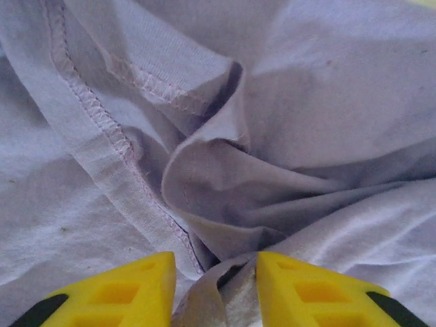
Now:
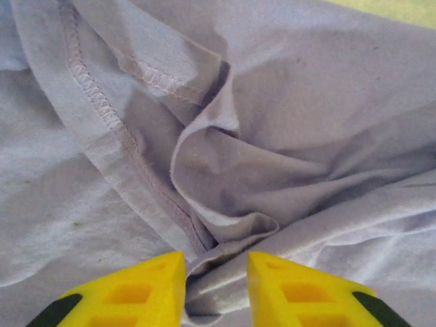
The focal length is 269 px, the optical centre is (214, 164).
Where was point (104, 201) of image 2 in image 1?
[94, 208]
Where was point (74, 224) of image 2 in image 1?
[62, 229]
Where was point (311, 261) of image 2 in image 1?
hidden
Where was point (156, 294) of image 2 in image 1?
on the gripper
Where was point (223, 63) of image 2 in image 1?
[234, 65]
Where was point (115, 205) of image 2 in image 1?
[106, 212]
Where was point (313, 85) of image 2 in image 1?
[342, 93]
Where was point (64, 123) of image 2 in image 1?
[49, 122]
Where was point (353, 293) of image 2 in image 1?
on the gripper
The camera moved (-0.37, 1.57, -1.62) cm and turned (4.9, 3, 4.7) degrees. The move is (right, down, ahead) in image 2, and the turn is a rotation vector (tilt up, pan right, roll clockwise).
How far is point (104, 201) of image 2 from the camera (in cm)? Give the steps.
Same point in image 1: (94, 208)
Lens distortion: small
With the camera's turn undone = (94, 208) rotated by (-4.9, -3, -4.7) degrees = (79, 244)
Shift in y = 244 − 201 = 43 px
Pixels from centre = 244 − 164 = 80 px
Depth = (focal length × move down − pixels from centre × move ahead) ÷ shift = (269 × 1.57 − 80 × (-1.62)) ÷ 43 = (422.33 − (-129.6)) ÷ 43 = 551.93 ÷ 43 = 12.8 cm
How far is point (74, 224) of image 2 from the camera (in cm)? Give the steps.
Same point in image 1: (62, 229)
Lens distortion: small
With the camera's turn undone = (62, 229) rotated by (-4.9, -3, -4.7) degrees = (46, 270)
Shift in y = 270 − 224 = 46 px
Pixels from centre = 270 − 164 = 106 px
Depth = (focal length × move down − pixels from centre × move ahead) ÷ shift = (269 × 1.57 − 106 × (-1.62)) ÷ 46 = (422.33 − (-171.72)) ÷ 46 = 594.05 ÷ 46 = 12.9 cm
